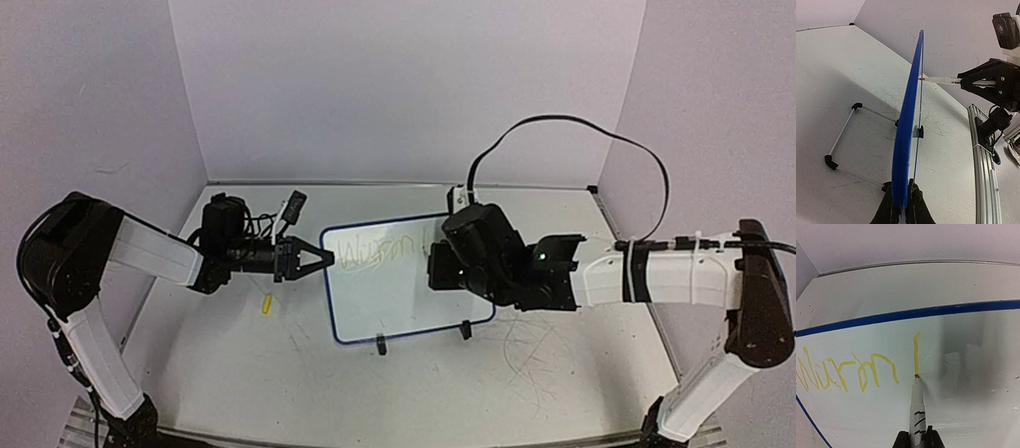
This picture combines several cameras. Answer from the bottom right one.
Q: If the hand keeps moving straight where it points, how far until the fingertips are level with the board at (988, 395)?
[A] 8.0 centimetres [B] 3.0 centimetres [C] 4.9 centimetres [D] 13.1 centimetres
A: [C]
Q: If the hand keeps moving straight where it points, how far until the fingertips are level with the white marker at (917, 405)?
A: 2.4 centimetres
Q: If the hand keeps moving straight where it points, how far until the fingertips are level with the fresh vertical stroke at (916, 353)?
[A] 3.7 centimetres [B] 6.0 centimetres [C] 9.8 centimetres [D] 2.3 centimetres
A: [B]
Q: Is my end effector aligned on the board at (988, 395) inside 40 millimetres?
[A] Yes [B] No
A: [B]
